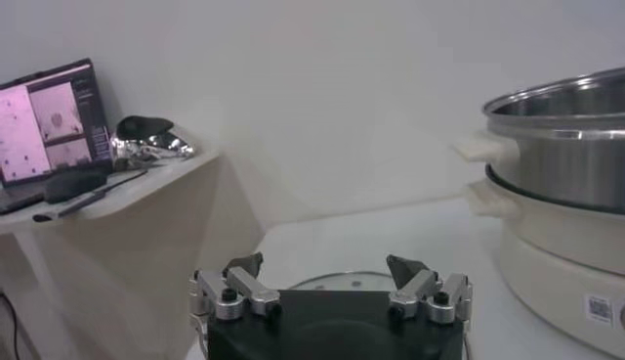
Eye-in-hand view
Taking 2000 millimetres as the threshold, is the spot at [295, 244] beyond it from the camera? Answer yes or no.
No.

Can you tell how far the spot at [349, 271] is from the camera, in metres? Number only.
0.498

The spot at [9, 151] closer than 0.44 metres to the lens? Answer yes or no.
No.

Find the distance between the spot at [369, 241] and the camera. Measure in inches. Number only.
22.5

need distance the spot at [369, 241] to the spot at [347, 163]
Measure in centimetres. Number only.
18.8

